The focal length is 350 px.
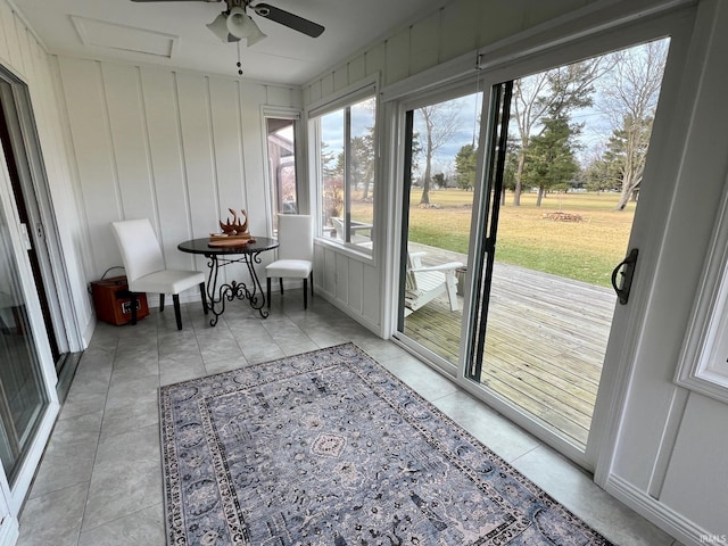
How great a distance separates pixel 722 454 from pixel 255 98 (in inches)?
181

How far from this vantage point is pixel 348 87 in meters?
3.23

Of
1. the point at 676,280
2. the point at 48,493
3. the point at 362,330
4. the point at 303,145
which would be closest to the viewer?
the point at 676,280

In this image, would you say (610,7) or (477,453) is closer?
(610,7)

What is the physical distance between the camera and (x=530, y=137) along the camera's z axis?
6.41 feet

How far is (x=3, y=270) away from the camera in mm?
1884

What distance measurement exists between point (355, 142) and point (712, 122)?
2.78 meters

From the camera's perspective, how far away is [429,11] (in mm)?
2250

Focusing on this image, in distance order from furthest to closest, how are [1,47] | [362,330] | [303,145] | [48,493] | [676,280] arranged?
[303,145]
[362,330]
[1,47]
[48,493]
[676,280]

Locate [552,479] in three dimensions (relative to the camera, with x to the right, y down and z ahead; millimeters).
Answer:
(906, 994, 1691)

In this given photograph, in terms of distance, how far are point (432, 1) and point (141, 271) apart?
10.8 ft

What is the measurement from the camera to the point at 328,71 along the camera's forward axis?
3.56m

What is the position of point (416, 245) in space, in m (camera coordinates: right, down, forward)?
(0.45, -0.24, 2.97)

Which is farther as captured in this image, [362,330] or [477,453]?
[362,330]

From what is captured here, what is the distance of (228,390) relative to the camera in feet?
7.85

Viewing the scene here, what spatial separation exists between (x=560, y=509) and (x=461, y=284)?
1455 millimetres

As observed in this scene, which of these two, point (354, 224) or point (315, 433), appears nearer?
point (315, 433)

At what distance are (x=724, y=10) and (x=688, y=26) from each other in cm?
13

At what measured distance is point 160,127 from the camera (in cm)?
364

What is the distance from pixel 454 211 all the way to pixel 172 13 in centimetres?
232

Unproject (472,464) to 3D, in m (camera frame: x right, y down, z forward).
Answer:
(0.55, 0.96, 1.77)

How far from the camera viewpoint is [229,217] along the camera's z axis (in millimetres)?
4148

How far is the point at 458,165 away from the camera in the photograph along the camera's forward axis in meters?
2.41
